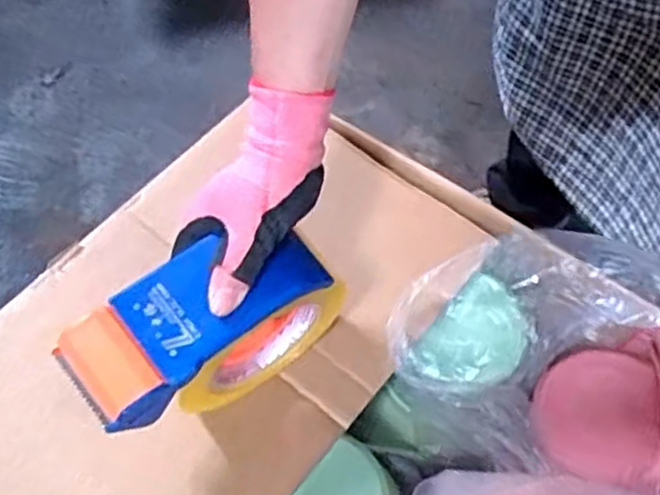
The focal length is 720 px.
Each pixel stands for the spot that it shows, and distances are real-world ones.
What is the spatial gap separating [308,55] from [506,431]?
0.303 m

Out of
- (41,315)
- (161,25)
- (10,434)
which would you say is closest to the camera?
(10,434)

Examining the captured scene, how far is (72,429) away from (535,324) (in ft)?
1.076

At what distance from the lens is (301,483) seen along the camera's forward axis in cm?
47.4

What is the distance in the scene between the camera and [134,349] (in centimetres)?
38.6

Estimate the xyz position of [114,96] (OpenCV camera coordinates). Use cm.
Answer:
(-36.6, -25.6, 123.2)

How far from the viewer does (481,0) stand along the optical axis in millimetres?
1168

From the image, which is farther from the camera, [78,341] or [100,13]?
[100,13]

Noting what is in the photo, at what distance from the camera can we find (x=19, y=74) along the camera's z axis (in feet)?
4.140

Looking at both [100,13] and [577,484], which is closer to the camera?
[577,484]

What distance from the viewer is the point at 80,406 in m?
0.486

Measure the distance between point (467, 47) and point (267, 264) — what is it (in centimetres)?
87.1

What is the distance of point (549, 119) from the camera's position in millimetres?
708

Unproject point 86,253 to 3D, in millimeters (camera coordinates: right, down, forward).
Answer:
(-184, 5, 548)

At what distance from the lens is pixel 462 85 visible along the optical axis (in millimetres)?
1170

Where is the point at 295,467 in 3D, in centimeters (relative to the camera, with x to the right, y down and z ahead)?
(-2.3, 14.6, 47.9)

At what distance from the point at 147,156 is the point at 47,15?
1.326 feet

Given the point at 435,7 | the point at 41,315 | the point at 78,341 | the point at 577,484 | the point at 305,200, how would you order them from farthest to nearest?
the point at 435,7, the point at 41,315, the point at 305,200, the point at 78,341, the point at 577,484

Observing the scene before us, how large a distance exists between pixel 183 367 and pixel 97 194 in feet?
2.675

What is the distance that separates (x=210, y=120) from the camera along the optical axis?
1.234 meters

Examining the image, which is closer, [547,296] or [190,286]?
[190,286]

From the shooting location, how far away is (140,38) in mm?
1299

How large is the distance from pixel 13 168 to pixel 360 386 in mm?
866
